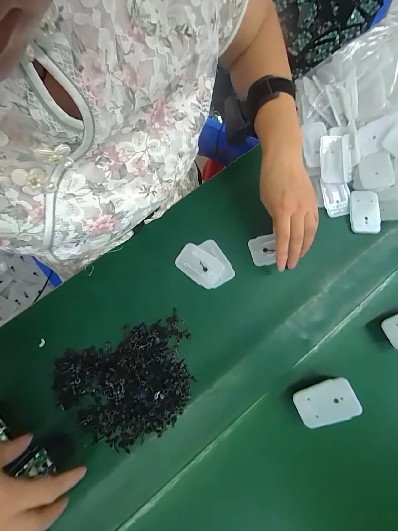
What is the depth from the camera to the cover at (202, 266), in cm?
34.3
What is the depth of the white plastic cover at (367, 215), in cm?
37.1
